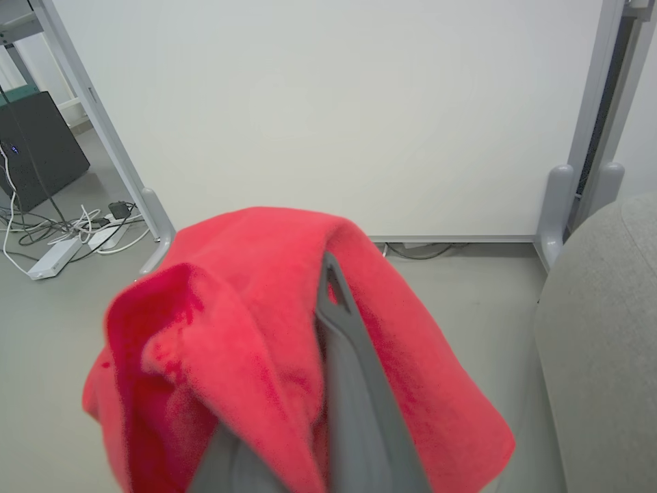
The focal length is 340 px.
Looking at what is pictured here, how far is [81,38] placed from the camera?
2.100ft

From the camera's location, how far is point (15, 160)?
1.405 meters

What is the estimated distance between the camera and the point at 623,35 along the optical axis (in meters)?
0.480

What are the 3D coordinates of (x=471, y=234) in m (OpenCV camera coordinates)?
(0.314, -0.027, 0.749)

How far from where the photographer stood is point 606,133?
0.569m

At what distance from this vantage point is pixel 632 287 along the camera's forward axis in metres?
0.293

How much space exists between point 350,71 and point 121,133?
0.563 metres

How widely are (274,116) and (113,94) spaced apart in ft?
1.234

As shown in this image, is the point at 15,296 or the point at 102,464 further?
the point at 15,296

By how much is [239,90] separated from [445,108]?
39.1 cm

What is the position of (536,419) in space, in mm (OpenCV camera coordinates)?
(313, 261, 508)

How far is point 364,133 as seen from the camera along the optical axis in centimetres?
65.3

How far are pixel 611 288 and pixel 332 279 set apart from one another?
0.344m

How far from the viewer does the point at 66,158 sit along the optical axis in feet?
5.701

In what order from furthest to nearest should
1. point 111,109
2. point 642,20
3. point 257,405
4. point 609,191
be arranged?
point 111,109, point 609,191, point 642,20, point 257,405

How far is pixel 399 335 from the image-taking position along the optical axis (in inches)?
4.36

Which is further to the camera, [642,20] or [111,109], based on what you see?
[111,109]

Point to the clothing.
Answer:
[262, 328]
